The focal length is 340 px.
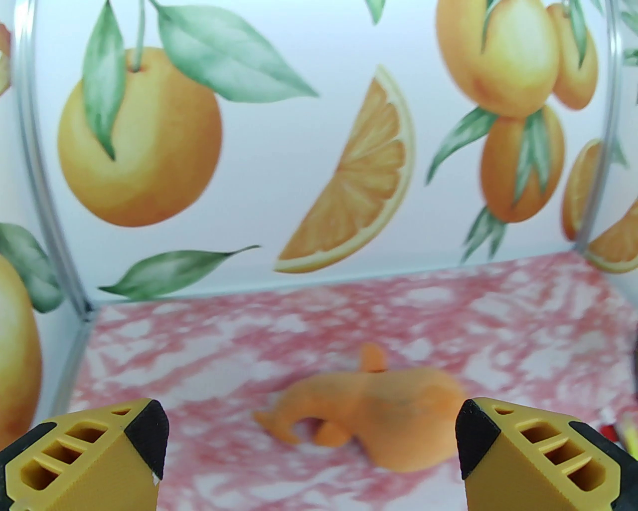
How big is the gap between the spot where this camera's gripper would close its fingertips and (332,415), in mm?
262

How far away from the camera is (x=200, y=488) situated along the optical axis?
273 mm

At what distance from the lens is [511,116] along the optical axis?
48.8cm

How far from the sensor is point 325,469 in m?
0.303

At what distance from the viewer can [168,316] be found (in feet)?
1.637

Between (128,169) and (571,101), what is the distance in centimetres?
86.1

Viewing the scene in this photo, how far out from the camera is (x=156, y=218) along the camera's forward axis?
0.489 m

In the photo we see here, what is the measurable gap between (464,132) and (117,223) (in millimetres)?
595

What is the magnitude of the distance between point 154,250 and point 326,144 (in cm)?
32.5

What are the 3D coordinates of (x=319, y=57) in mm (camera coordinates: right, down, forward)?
(14, -276, 406)

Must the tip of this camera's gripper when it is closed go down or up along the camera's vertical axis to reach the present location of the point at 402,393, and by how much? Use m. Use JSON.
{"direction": "down", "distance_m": 0.083}

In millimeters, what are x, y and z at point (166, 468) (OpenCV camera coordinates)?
(-158, 233, 288)

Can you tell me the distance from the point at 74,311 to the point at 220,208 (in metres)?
0.348

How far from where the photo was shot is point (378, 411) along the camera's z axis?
0.290m

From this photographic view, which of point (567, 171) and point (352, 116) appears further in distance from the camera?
point (567, 171)

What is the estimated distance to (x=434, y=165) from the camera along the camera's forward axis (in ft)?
1.714

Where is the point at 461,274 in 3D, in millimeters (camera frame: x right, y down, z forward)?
(290, 33, 597)

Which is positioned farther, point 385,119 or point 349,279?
point 349,279

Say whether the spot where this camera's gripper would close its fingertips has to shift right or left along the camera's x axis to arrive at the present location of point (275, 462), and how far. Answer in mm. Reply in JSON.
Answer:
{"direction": "left", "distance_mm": 31}

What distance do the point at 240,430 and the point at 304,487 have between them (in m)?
0.102

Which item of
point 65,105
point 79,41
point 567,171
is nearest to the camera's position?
point 79,41

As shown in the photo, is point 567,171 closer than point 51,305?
No

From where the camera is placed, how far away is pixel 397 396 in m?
0.290

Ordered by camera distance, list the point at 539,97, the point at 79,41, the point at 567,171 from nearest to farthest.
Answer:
the point at 79,41 < the point at 539,97 < the point at 567,171

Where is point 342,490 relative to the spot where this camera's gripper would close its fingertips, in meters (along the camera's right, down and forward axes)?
(0.040, 0.194, 0.190)

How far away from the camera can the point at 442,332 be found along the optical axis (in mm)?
475

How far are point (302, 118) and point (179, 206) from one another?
0.227 m
